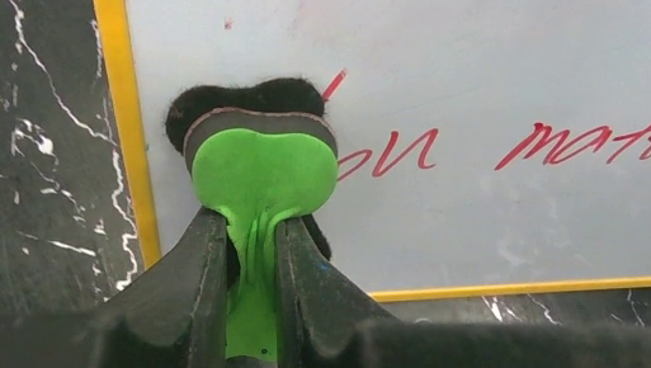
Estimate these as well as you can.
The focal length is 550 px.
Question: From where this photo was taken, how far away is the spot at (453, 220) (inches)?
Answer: 6.8

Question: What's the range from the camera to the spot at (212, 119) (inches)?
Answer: 4.8

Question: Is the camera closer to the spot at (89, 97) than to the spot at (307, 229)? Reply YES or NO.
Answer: NO

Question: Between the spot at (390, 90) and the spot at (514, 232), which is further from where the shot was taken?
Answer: spot at (514, 232)

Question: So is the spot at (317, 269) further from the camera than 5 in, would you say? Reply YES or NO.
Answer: NO

